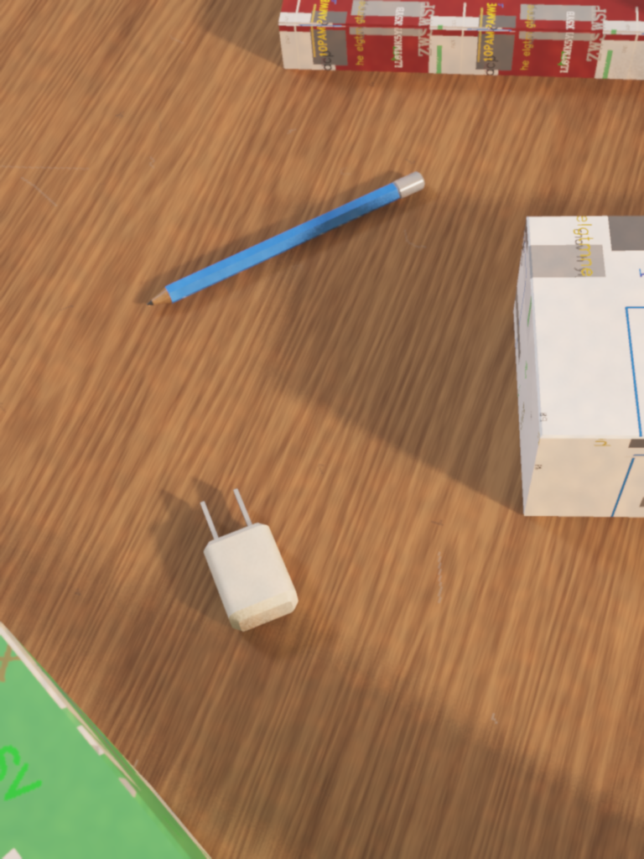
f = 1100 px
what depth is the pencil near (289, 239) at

Around 457 mm.

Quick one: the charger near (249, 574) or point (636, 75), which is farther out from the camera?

Point (636, 75) is deeper.

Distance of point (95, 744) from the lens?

Roughly 187 mm.

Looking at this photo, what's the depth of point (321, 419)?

It's about 421 mm away.

